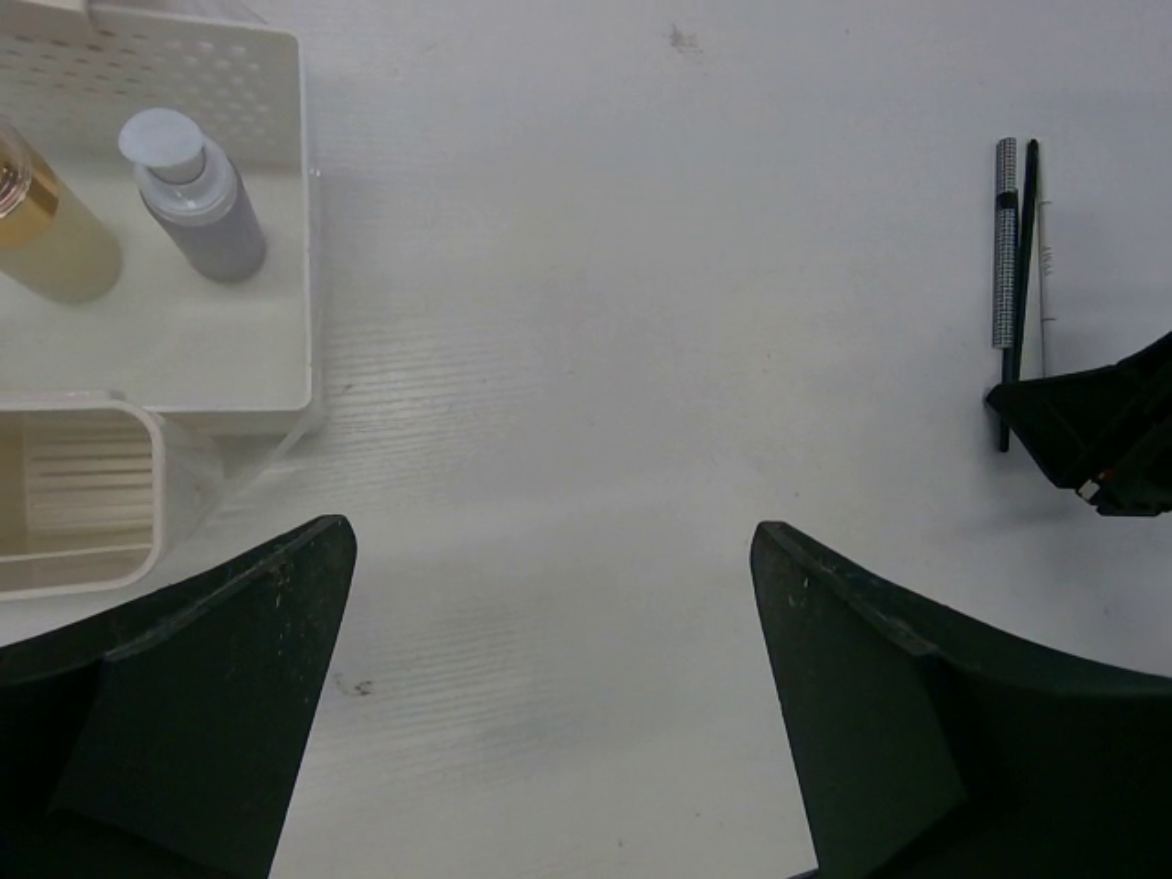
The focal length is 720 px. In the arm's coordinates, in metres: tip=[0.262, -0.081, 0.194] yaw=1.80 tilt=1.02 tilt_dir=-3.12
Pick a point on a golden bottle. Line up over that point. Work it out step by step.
Golden bottle: at (46, 229)
Where the gripper would land: (437, 529)
Error right in the image ≈ -0.133 m
Error up in the image ≈ 0.093 m
Image right, in the arm's axes = (cos(yaw), sin(yaw)) = (cos(1.80), sin(1.80)) = (-0.227, 0.974)
Image up, in the arm's axes = (-sin(yaw), cos(yaw)) = (-0.974, -0.227)
Move = error right × image right + error up × image up = -0.133 × (-0.227, 0.974) + 0.093 × (-0.974, -0.227) = (-0.060, -0.151) m
Target = tip + move = (0.262, -0.081) + (-0.060, -0.151) = (0.202, -0.232) m
Length of the move = √((-0.060)² + (-0.151)²) = 0.162 m
Lined up already (within 0.02 m)? 0.162 ≥ 0.02, so no
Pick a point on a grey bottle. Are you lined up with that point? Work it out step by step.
Grey bottle: at (198, 198)
Where the gripper would land: (437, 529)
Error right in the image ≈ -0.087 m
Error up in the image ≈ 0.100 m
Image right, in the arm's axes = (cos(yaw), sin(yaw)) = (cos(1.80), sin(1.80)) = (-0.227, 0.974)
Image up, in the arm's axes = (-sin(yaw), cos(yaw)) = (-0.974, -0.227)
Move = error right × image right + error up × image up = -0.087 × (-0.227, 0.974) + 0.100 × (-0.974, -0.227) = (-0.078, -0.107) m
Target = tip + move = (0.262, -0.081) + (-0.078, -0.107) = (0.184, -0.188) m
Length of the move = √((-0.078)² + (-0.107)²) = 0.132 m
Lined up (within 0.02 m)? 0.132 ≥ 0.02, so no
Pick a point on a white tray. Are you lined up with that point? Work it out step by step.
White tray: at (220, 348)
Where the gripper would land: (437, 529)
Error right in the image ≈ -0.092 m
Error up in the image ≈ 0.074 m
Image right, in the arm's axes = (cos(yaw), sin(yaw)) = (cos(1.80), sin(1.80)) = (-0.227, 0.974)
Image up, in the arm's axes = (-sin(yaw), cos(yaw)) = (-0.974, -0.227)
Move = error right × image right + error up × image up = -0.092 × (-0.227, 0.974) + 0.074 × (-0.974, -0.227) = (-0.051, -0.106) m
Target = tip + move = (0.262, -0.081) + (-0.051, -0.106) = (0.211, -0.187) m
Length of the move = √((-0.051)² + (-0.106)²) = 0.118 m
Lined up (within 0.02 m)? 0.118 ≥ 0.02, so no
